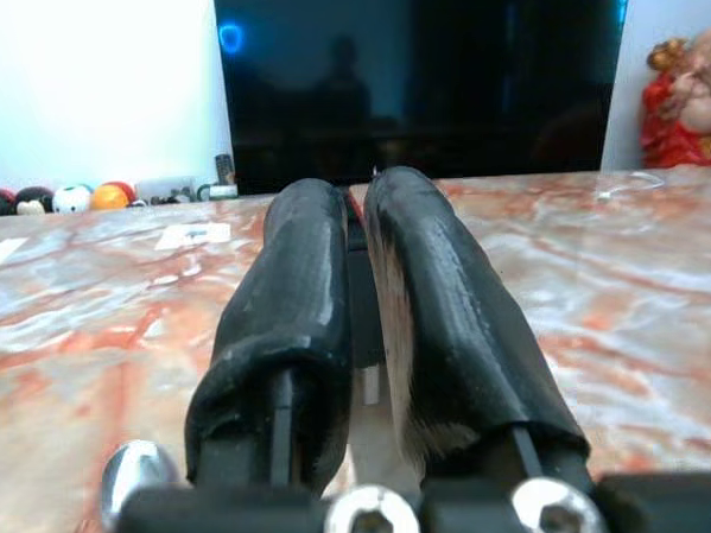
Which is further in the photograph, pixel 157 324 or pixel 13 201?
pixel 13 201

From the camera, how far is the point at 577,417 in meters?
0.285

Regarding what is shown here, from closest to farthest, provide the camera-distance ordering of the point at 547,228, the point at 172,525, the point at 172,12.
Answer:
the point at 172,525, the point at 547,228, the point at 172,12

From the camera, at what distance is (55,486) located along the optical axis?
25.1cm

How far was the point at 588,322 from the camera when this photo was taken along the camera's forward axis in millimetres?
391

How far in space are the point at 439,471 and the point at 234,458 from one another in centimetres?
3.4

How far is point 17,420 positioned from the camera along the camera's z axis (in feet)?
1.003

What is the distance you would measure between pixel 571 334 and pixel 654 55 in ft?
3.317

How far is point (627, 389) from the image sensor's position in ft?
1.015

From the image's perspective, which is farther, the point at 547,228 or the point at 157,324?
the point at 547,228

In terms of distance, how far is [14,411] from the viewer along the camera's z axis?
316mm

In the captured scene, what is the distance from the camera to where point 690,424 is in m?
0.278

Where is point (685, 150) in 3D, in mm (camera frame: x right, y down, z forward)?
(767, -271, 1116)

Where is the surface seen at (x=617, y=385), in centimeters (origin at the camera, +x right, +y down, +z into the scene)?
(17.1, 7.8, 31.3)

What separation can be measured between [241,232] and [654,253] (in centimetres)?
51.1

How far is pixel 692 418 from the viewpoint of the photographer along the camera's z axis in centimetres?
28.2

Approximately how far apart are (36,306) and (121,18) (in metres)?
0.757
